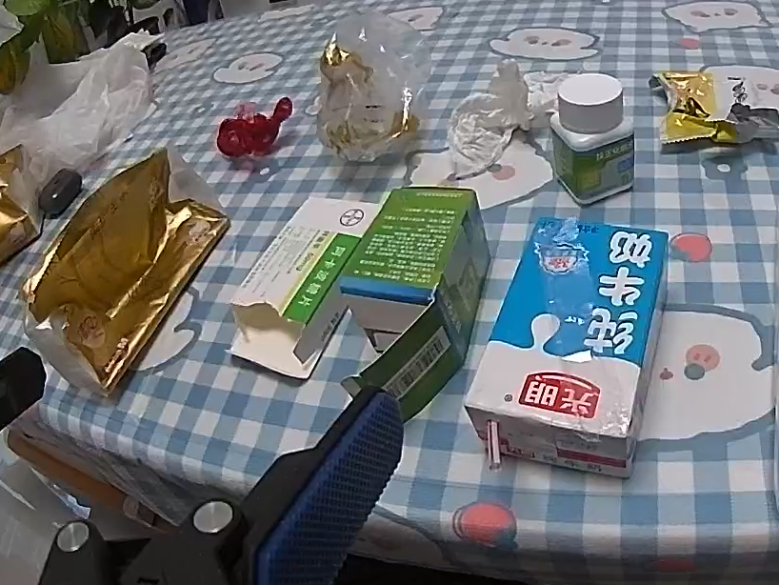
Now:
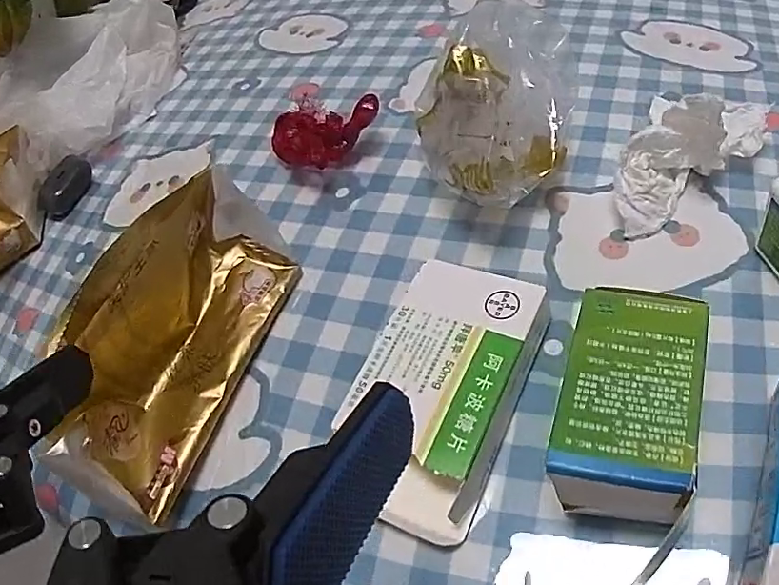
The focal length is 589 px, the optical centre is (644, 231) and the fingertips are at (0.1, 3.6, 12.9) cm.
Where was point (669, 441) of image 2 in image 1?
[423, 270]
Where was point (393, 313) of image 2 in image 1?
[282, 232]
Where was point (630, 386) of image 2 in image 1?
[405, 239]
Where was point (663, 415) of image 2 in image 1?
[423, 255]
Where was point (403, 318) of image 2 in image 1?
[287, 232]
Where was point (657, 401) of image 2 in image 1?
[421, 247]
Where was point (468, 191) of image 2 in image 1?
[341, 149]
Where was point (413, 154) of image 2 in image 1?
[318, 140]
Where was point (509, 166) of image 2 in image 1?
[377, 135]
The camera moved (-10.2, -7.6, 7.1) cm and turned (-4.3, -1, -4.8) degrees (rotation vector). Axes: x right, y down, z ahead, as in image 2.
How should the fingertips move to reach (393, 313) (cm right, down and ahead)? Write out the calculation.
Same point in image 1: (282, 232)
Lens distortion: too large to triangulate
Depth by eye: about 23.5 cm
Right of the camera: about -10.8 cm
Down from the camera: about 3.5 cm
From the fingertips = (right, down, depth) - fingertips = (-10.8, 3.5, 23.5) - (0.1, 3.6, 12.9) = (-10.9, -0.1, 10.6) cm
Is that point where the fingertips would close? no
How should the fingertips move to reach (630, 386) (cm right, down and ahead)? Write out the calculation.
Same point in image 1: (405, 239)
Lens distortion: too large to triangulate
Depth by eye: about 19.1 cm
Right of the camera = (x - centre x) * depth / focal length = (630 - 644) * 19.1 / 589 = -0.5 cm
Down from the camera = (y - centre y) * depth / focal length = (386 - 231) * 19.1 / 589 = 5.0 cm
From the fingertips = (right, down, depth) - fingertips = (-0.5, 5.0, 19.1) - (0.1, 3.6, 12.9) = (-0.6, 1.4, 6.2) cm
Is that point where the fingertips would close? no
